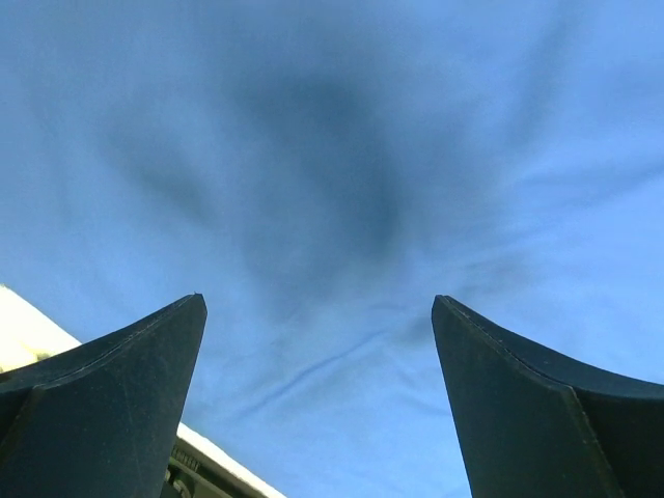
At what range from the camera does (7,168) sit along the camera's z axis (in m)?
0.166

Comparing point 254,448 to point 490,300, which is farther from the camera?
point 254,448

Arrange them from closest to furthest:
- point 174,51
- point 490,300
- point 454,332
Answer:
point 454,332 < point 174,51 < point 490,300

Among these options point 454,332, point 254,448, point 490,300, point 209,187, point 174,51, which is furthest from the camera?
point 254,448

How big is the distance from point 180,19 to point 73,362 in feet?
0.386

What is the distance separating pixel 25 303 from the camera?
199 mm

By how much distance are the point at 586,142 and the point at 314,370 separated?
0.525 feet

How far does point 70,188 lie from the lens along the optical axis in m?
0.169

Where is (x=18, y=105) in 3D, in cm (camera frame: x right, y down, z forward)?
(-12.2, -5.7, 15.4)

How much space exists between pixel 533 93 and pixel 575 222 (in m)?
0.058

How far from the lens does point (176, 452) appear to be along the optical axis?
25.6cm

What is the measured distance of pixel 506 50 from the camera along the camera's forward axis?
14.0cm

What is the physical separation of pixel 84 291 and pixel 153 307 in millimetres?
33

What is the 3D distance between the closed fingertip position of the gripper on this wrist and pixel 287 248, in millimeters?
39

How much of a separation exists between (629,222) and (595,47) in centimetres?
7.4

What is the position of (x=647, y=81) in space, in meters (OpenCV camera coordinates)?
(0.112, -0.062, 0.144)

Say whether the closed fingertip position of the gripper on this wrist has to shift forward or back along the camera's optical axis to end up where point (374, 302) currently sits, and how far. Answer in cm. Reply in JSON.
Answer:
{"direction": "forward", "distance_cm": 4.2}

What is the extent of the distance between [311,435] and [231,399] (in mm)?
52

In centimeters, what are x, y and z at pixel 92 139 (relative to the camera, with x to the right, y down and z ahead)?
(-9.6, -4.5, 16.0)

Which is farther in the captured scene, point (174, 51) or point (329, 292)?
point (329, 292)

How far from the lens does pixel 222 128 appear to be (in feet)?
0.511

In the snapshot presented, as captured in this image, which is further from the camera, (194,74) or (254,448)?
(254,448)

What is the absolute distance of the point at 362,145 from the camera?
157mm

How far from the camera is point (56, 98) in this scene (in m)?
0.153

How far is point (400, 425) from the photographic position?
0.758 ft

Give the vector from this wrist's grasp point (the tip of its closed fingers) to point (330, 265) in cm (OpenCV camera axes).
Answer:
(0.4, -1.4, 3.3)

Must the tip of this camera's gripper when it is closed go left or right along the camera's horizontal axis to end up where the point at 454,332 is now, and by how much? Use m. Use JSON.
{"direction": "right", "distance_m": 0.043}
